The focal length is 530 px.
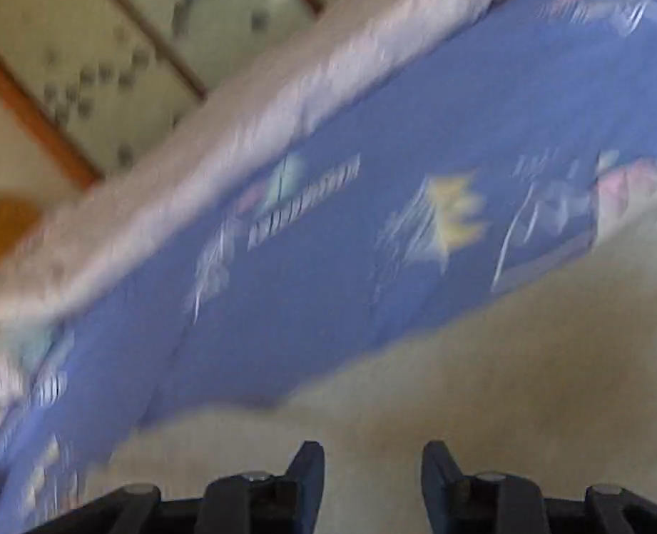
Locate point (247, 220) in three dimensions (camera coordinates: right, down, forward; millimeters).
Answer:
(-113, -65, 744)

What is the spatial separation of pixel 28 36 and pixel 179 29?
0.741m

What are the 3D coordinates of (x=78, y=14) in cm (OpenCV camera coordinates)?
(-110.8, -113.6, 199.6)

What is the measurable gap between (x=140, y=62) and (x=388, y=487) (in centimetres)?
233.4

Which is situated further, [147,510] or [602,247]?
[602,247]

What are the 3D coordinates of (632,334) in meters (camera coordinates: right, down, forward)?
(0.129, 0.026, 0.200)

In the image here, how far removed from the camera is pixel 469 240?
0.343 metres

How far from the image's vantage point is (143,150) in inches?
92.17

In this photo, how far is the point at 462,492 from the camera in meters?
0.092

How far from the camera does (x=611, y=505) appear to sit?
75 millimetres

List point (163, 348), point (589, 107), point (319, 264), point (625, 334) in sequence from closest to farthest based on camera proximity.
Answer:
point (625, 334)
point (589, 107)
point (319, 264)
point (163, 348)

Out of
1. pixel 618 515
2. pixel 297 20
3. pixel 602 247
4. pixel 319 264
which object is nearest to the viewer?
pixel 618 515

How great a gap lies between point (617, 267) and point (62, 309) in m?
1.201

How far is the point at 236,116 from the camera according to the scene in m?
1.097

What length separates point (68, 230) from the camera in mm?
1597

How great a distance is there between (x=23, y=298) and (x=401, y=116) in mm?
1042

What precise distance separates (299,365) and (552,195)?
20.4 cm

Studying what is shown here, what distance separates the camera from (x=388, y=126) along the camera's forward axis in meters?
0.651

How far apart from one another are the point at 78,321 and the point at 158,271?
0.363 metres

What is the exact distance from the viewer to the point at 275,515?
88 millimetres

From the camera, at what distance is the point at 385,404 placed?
0.846 ft

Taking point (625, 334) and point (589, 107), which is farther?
point (589, 107)

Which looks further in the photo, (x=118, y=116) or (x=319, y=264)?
(x=118, y=116)
